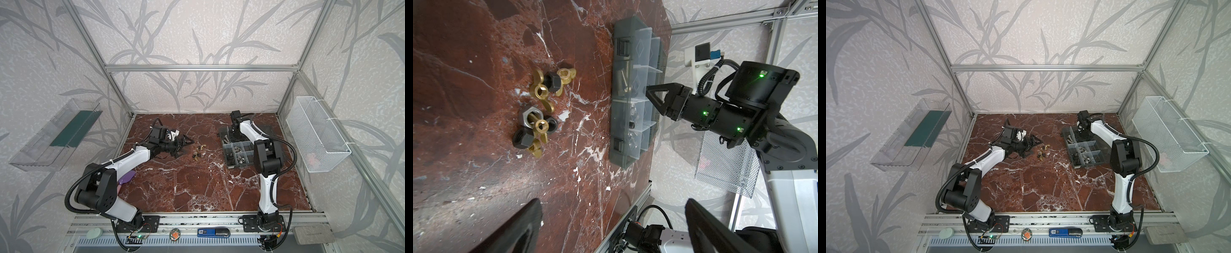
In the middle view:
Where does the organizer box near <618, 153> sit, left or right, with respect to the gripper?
Right.
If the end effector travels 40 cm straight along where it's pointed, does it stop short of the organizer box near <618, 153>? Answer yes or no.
No.
